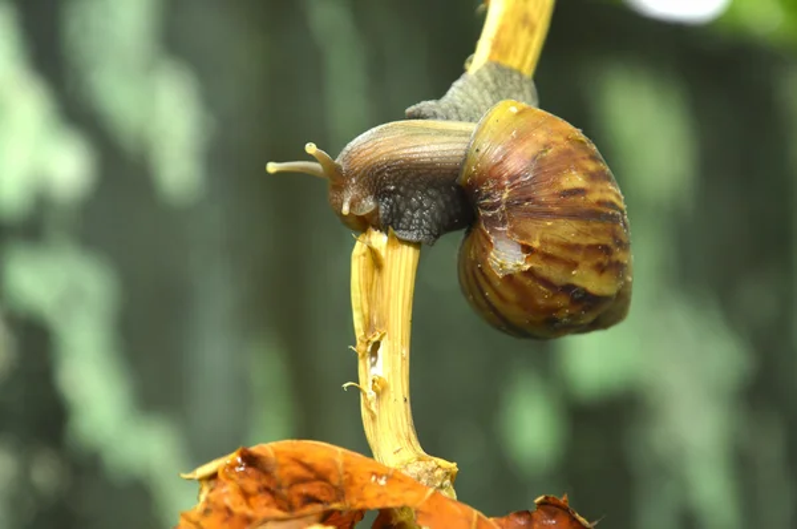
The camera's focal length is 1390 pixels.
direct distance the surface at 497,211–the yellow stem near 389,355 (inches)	1.4
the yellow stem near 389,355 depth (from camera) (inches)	10.9
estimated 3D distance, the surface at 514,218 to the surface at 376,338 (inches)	1.4
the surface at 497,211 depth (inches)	10.9
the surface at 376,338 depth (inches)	10.9
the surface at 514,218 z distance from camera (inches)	10.8
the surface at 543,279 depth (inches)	10.9
